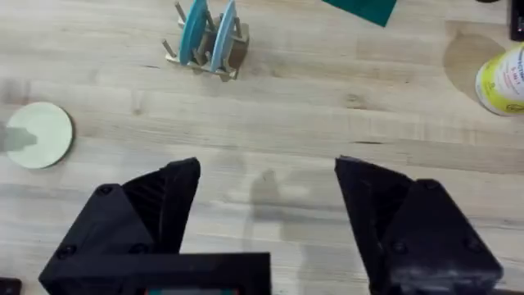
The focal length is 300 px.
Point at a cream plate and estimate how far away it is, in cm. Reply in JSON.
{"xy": [37, 135], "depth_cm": 52.0}
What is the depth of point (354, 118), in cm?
52.0
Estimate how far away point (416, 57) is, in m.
0.533
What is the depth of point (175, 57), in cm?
52.1
